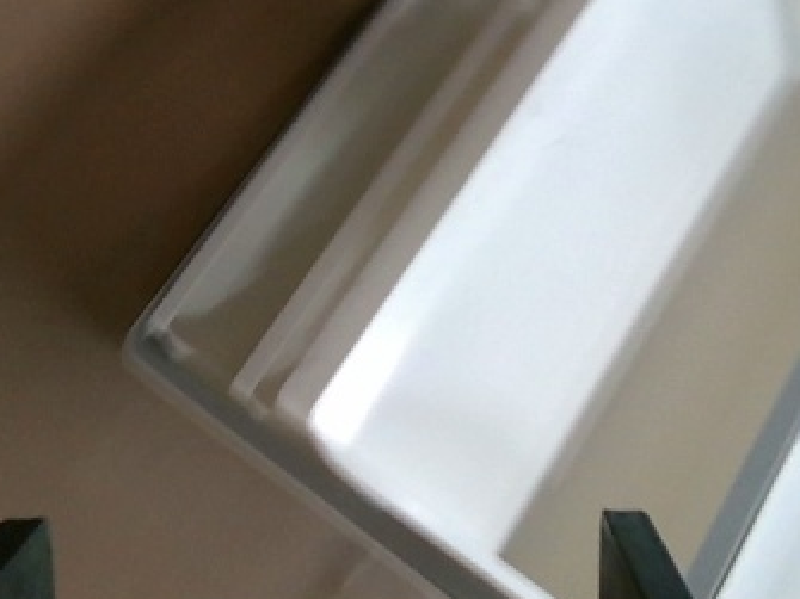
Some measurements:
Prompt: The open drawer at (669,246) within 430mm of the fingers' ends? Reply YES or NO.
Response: YES

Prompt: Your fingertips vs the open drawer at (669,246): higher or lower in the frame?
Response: lower

